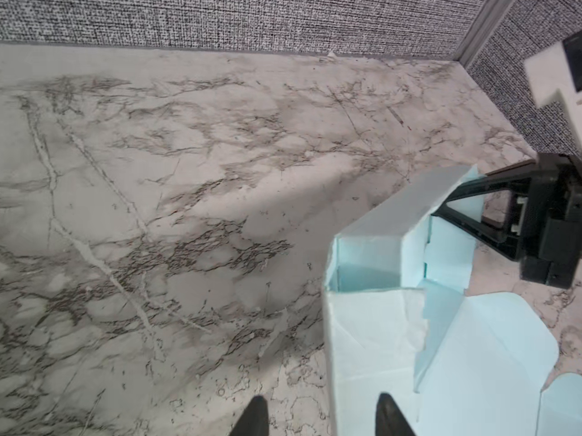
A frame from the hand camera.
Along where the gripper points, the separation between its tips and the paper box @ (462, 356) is 11.5 cm.
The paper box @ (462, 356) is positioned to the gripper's right.
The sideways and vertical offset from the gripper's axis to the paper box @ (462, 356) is 11.6 cm right and 10.0 cm down.
